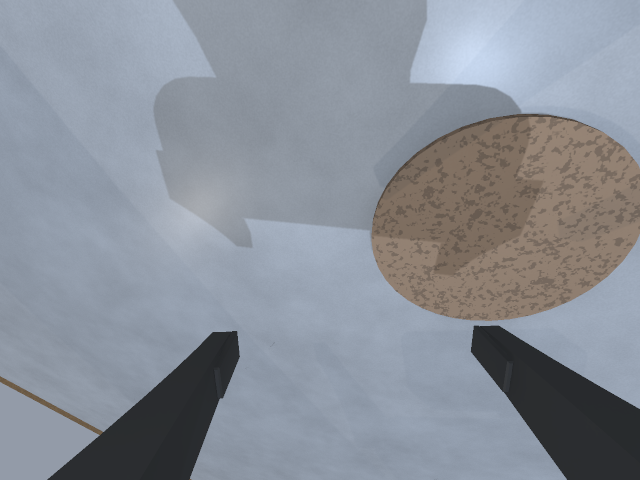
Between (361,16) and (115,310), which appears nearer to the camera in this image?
(361,16)

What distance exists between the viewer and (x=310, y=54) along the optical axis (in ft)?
0.35

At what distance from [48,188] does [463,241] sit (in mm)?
225

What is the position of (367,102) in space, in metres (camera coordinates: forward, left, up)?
(0.113, -0.018, 0.051)

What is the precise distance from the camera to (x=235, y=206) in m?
0.15

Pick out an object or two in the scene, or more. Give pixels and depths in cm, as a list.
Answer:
- coaster (507, 217): 12.3 cm

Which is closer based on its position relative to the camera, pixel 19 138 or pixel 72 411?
pixel 19 138

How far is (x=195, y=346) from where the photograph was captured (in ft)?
0.79

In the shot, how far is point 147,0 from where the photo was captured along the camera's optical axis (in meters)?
0.11

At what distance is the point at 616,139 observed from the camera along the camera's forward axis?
104 mm

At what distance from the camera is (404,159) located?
122mm

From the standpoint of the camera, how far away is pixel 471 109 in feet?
0.35

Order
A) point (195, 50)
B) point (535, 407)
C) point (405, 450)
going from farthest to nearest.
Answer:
1. point (405, 450)
2. point (195, 50)
3. point (535, 407)

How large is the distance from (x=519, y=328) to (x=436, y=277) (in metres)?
0.06

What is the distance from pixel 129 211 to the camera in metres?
0.17

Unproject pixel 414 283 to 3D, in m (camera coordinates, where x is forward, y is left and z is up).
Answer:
(0.153, -0.048, -0.022)

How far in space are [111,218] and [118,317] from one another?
10.5cm

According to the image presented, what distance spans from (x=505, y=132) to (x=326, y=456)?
0.34m
